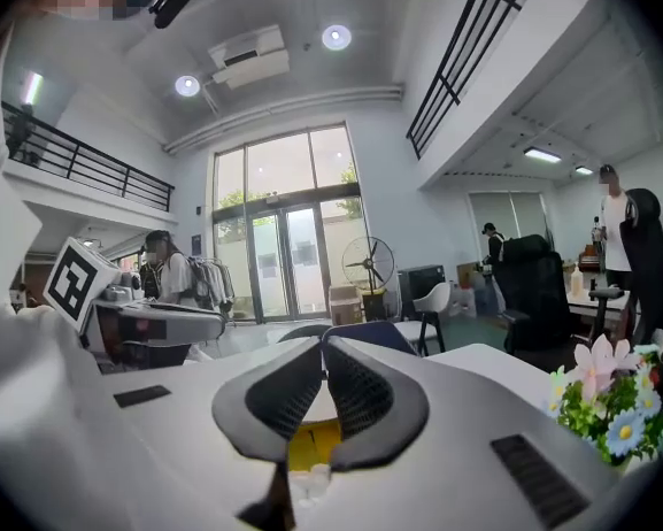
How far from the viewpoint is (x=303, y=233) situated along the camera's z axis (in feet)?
11.651

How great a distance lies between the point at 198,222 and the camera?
3.292 meters

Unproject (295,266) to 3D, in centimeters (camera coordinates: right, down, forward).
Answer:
(-73.9, 1.5, 356.4)

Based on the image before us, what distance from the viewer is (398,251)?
3158 mm

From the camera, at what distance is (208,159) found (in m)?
3.312

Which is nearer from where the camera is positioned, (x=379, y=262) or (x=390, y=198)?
(x=379, y=262)

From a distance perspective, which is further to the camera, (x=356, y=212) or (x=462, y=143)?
(x=356, y=212)

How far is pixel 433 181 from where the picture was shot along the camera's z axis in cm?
275.4

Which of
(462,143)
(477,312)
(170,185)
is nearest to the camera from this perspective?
(462,143)

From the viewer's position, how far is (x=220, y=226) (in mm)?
3626

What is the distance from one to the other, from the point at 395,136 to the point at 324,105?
1807mm

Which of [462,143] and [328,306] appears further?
[328,306]

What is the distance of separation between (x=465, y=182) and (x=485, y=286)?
2.300 m

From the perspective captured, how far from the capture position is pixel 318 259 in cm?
353.1

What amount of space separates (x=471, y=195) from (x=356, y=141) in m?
2.815

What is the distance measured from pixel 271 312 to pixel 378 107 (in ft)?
17.582

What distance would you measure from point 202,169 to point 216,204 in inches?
37.89

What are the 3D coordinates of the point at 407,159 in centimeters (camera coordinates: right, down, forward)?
(161.2, -221.6, 312.6)

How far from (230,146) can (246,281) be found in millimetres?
3491

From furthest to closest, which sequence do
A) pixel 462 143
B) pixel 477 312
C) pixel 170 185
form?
pixel 170 185 > pixel 477 312 > pixel 462 143

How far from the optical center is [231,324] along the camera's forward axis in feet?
11.504

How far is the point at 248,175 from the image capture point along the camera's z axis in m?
3.605

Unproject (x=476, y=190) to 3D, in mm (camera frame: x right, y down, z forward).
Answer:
(3266, -1636, 3048)
